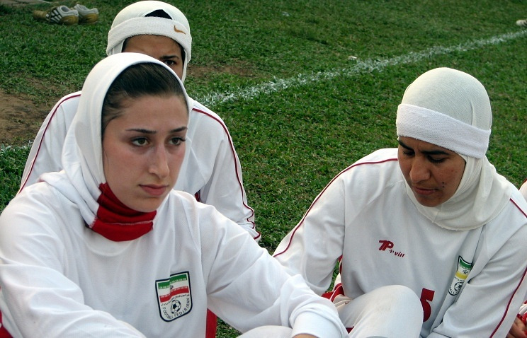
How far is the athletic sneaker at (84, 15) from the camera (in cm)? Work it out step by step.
Opposite edges: (74, 8), (97, 8)
Actual size parallel to the image plane ≈ 26.1 cm
Size in the image = 97 - 74 = 23 px
Focal length ≈ 710 px
Distance = focal length · actual size / size in the image = 710 · 26.1 / 23 = 805.7 cm
